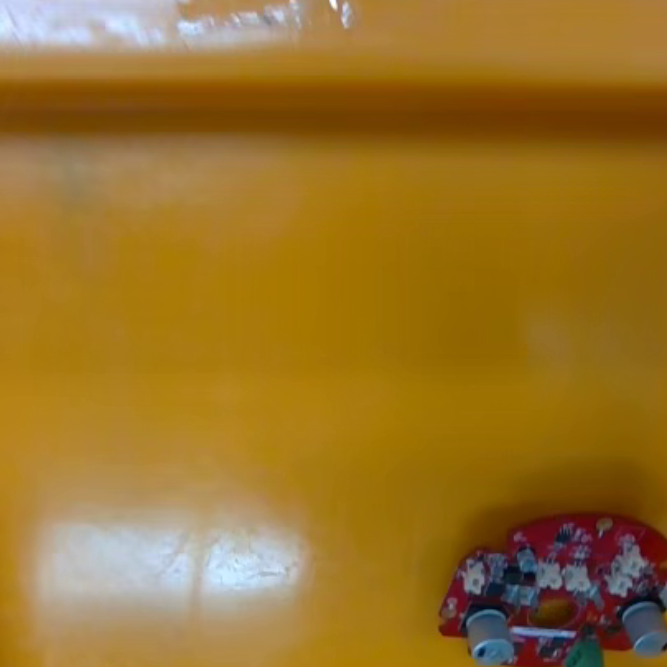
Q: Determine whether the silver cylindrical component at (x=646, y=629) or the yellow plastic bin is closer to the camera. Reply in plain English.
A: The nearer to the camera, of the silver cylindrical component at (x=646, y=629) and the yellow plastic bin, is the yellow plastic bin.
Q: Actual length of the silver cylindrical component at (x=646, y=629), please. [cm] Round it. Reply in plain English.
A: A ruler laid along the silver cylindrical component at (x=646, y=629) would read about 2 cm.
